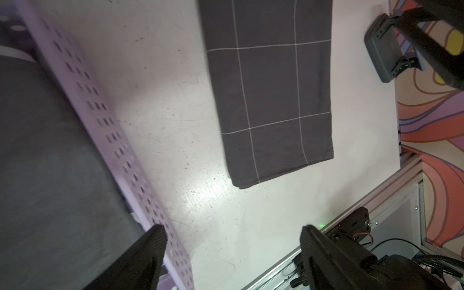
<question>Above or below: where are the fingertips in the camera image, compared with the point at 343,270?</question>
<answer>above</answer>
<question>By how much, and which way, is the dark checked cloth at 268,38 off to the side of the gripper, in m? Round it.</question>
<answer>0.05 m right</answer>
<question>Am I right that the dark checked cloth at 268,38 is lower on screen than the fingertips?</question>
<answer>no</answer>
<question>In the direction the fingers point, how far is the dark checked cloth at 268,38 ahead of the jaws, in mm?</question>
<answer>about 199 mm</answer>
